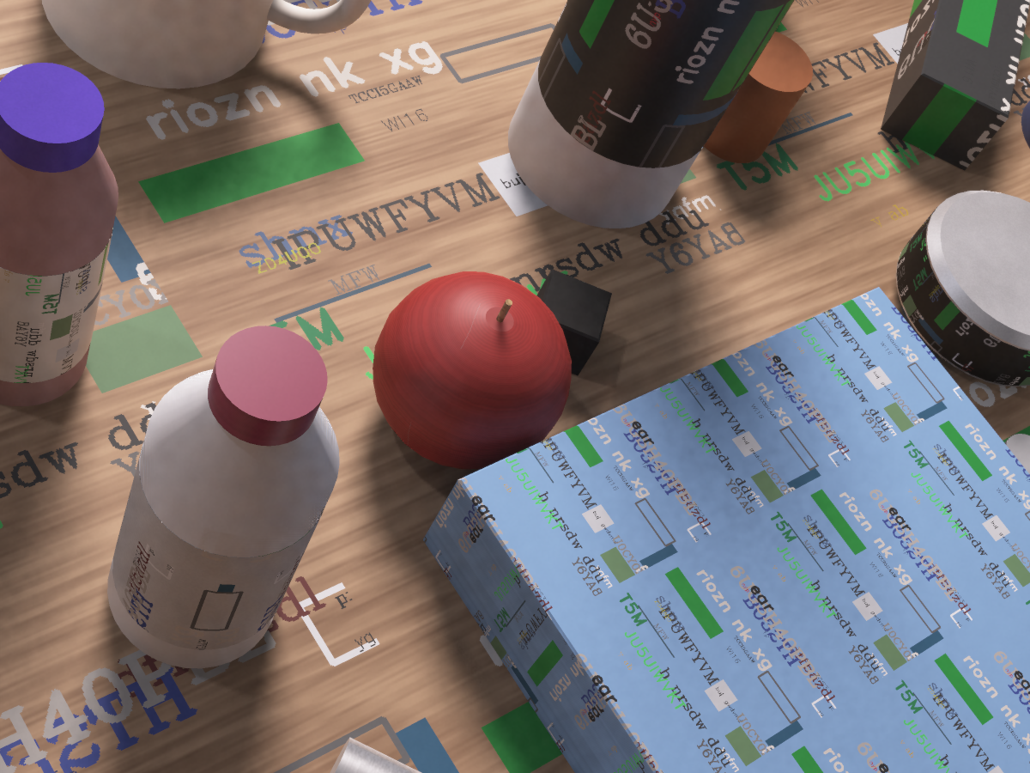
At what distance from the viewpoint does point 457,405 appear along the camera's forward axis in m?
0.558

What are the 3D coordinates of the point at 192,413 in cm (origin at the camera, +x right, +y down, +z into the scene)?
(-8.8, 0.7, 45.4)

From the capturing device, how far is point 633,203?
682 millimetres

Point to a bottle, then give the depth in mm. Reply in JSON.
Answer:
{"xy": [224, 501], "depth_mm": 454}

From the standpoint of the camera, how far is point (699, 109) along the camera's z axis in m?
0.637

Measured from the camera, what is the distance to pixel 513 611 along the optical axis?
550 mm

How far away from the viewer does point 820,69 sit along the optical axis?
0.791 meters

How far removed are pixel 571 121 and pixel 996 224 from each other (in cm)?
19.9

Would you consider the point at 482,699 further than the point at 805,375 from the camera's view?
No

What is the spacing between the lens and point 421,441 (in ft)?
1.876

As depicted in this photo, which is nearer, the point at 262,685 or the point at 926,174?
the point at 262,685

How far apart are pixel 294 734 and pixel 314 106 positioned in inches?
10.59

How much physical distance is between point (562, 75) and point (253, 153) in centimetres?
12.5

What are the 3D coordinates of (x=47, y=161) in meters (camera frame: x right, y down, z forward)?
(-0.133, -0.064, 0.473)

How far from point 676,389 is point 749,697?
0.118 meters

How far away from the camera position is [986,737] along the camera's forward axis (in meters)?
0.560

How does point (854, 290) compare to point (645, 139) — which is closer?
point (645, 139)

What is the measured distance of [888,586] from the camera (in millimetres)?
582
